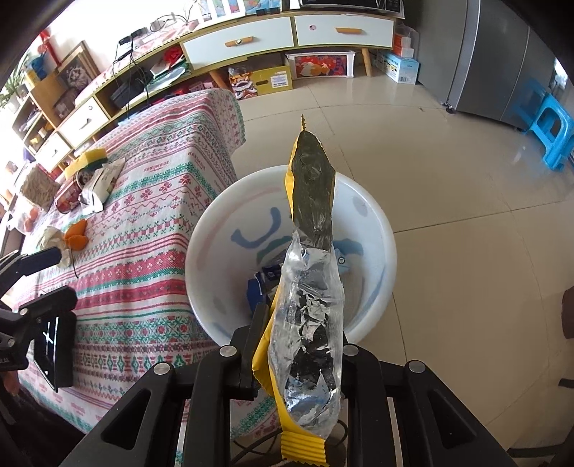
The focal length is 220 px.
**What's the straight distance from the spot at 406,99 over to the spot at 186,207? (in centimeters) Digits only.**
107

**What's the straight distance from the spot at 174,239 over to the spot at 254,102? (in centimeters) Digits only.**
90

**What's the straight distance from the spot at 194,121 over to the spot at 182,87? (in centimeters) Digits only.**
92

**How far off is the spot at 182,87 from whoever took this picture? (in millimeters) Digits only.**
803

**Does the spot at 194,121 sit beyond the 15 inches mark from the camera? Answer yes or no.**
No.

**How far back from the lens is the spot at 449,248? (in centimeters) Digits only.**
46

